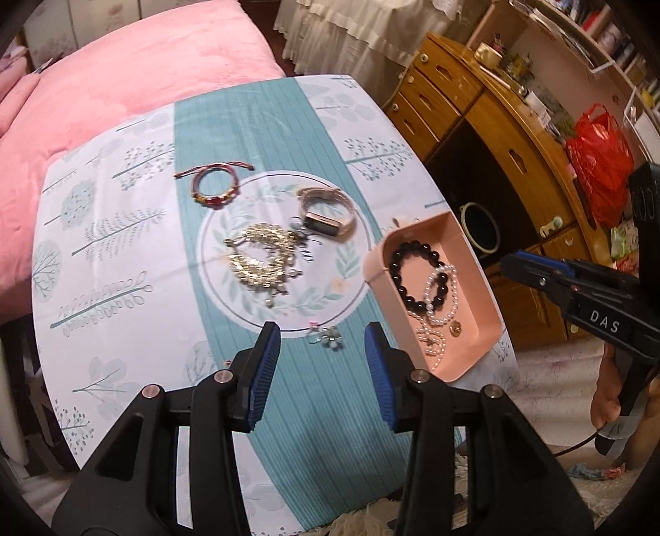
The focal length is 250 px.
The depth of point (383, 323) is 27.5 centimeters.
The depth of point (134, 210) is 25.5 centimeters.
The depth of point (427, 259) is 31.3 centimeters.
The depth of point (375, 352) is 9.6 centimeters.
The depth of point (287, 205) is 29.9 centimeters.
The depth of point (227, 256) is 26.3 centimeters.
